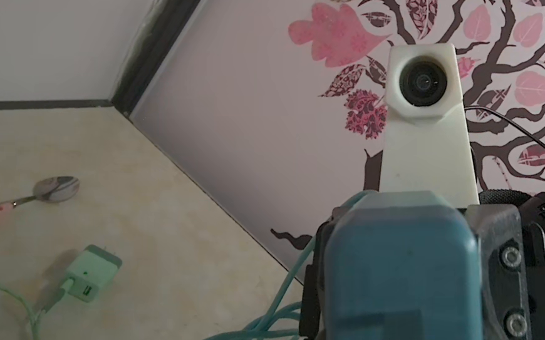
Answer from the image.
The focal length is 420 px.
the surface at (69, 175)-to-surface at (336, 173) depth gap	119 mm
the surface at (510, 60)-to-surface at (233, 0) depth gap	217 mm
the surface at (118, 170)-to-surface at (108, 59) depth gap	128 mm
3D distance between the surface at (336, 173) and the surface at (118, 170)	350 mm
the surface at (322, 152) distance from lens	814 mm
the surface at (233, 0) to the surface at (510, 60) straight line	539 mm
